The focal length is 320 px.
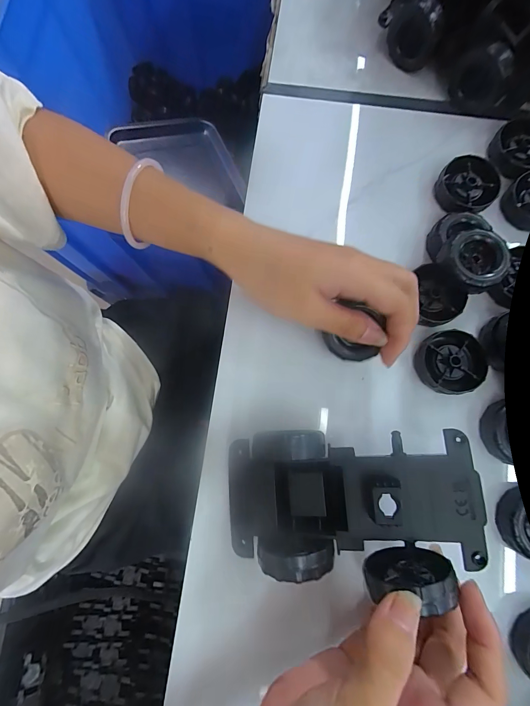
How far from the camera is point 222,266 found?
21.2cm

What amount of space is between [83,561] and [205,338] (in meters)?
0.64

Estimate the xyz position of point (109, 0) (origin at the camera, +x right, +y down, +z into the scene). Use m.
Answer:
(-0.327, -0.744, 0.671)

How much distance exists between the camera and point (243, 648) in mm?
208

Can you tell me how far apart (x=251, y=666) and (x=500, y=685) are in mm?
141

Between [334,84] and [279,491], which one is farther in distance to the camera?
[334,84]

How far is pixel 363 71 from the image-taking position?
298mm

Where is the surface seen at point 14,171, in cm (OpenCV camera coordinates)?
(-17.1, -12.4, 21.7)

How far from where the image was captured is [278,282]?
0.643 ft

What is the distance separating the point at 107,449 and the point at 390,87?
0.46 m

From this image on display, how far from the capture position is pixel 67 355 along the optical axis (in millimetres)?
267

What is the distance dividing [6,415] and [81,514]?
17.1 cm

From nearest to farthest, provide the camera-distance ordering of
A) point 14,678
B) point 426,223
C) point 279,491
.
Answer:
point 279,491 → point 426,223 → point 14,678

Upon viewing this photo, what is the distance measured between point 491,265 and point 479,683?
24.1 cm

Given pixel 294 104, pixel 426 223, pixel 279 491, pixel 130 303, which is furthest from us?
pixel 130 303

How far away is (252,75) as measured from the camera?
2.407 feet

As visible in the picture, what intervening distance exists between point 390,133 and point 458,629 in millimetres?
361

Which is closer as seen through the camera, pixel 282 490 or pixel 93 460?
pixel 282 490

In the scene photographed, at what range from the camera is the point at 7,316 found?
0.691 ft

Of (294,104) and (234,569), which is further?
(294,104)

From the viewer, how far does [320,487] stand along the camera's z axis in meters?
0.21

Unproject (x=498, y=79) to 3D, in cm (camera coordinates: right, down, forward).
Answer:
(18.9, -22.1, 25.8)

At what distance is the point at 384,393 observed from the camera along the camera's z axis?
0.24m
